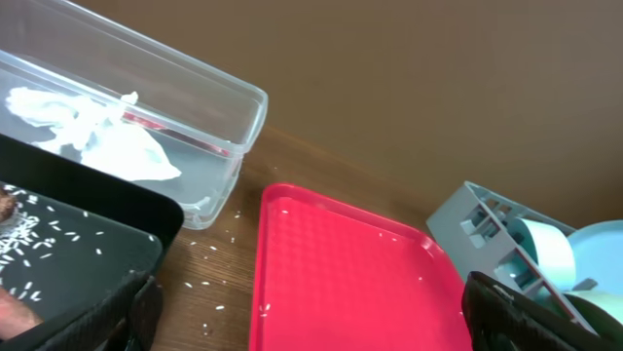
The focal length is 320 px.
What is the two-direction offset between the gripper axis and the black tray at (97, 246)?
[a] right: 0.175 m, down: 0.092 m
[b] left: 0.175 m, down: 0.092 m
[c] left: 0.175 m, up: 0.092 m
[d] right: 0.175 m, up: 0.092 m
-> [b] left: 0.175 m, down: 0.092 m
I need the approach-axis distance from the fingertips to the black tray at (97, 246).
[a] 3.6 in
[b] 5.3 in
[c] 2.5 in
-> [b] 5.3 in
